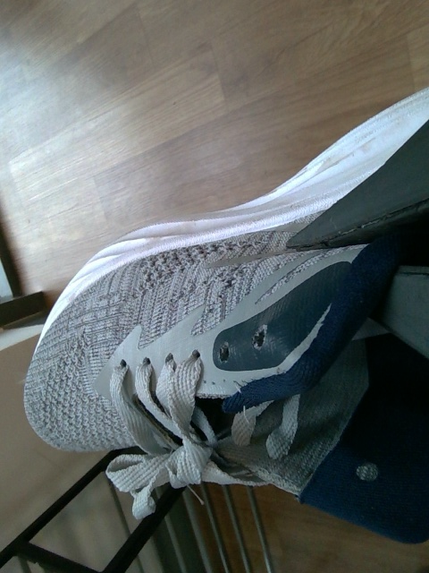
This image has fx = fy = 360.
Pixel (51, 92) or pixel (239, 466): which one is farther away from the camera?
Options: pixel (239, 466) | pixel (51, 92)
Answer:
pixel (51, 92)
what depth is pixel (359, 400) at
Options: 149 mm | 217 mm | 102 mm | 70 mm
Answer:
102 mm
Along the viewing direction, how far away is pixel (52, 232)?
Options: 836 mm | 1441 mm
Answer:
836 mm
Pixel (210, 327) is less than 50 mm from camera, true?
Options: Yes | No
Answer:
No
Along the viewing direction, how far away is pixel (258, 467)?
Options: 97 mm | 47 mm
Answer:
97 mm
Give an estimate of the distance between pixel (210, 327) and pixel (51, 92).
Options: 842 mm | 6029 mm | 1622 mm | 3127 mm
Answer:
842 mm
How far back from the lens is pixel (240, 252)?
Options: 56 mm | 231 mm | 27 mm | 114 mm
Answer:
114 mm
